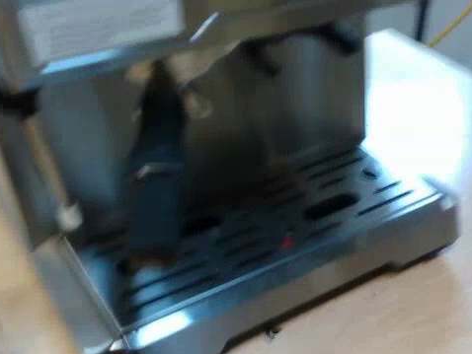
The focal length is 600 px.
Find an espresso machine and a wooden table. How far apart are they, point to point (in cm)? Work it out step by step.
Espresso machine: pixel (283, 89), depth ≈ 48.4 cm
Wooden table: pixel (461, 325), depth ≈ 46.8 cm
Difference across the image ≈ 23.5 cm
Depth difference = 48.4 − 46.8 = 1.6 cm
Straight-line distance = √(difference across the image² + depth difference²) = √(23.5² + 1.6²) = 23.6 cm
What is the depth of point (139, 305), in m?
0.392
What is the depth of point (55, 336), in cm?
44.0
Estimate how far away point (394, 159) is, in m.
0.539
